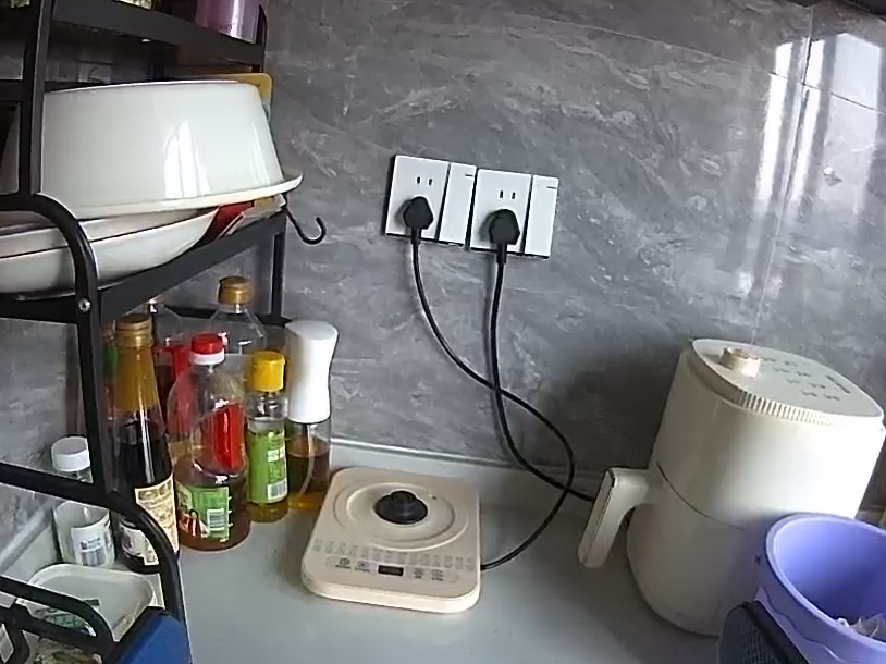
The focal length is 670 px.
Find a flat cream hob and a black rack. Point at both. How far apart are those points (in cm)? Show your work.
Flat cream hob: pixel (392, 539), depth ≈ 67.4 cm
Black rack: pixel (1, 306), depth ≈ 33.3 cm
Difference in the image plane ≈ 28.1 cm
Depth difference = 67.4 - 33.3 = 34.1 cm
Total distance = sqrt(difference in the image plane^2 + depth difference^2) = sqrt(28.1^2 + 34.1^2) = 44.2 cm
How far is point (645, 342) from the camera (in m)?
0.74
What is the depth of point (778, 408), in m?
0.52
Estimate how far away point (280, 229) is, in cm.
65.7
